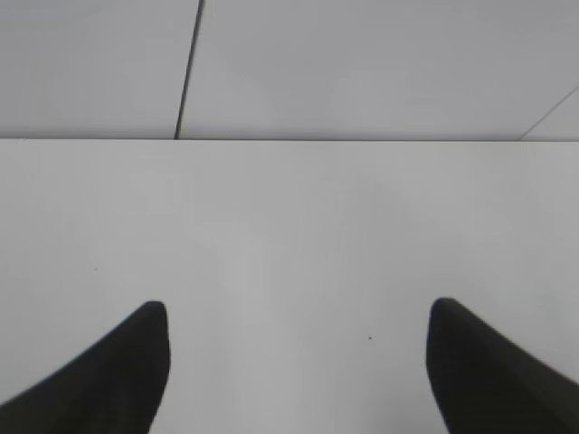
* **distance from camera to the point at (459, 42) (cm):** 37.2
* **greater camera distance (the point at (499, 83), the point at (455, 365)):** point at (499, 83)
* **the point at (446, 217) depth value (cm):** 42.4
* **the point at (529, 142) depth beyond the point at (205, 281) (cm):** 21.0
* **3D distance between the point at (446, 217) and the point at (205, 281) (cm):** 23.8
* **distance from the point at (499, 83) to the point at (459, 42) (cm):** 8.6
